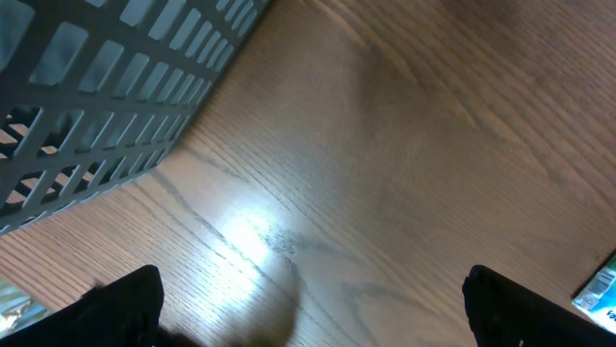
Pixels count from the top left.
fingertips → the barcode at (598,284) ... 362 mm
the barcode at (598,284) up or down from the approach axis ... down
